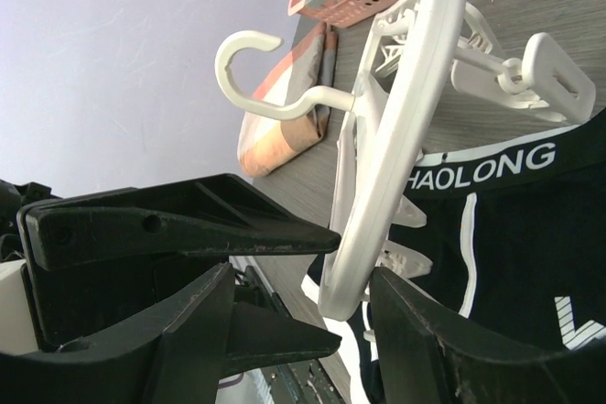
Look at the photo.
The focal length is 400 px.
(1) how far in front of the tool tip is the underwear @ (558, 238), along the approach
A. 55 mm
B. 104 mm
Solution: A
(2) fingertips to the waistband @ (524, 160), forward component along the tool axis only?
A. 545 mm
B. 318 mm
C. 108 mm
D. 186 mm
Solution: C
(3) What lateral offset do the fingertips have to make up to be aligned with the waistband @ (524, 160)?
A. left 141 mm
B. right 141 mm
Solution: B
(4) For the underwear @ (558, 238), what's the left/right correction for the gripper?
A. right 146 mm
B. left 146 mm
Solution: A
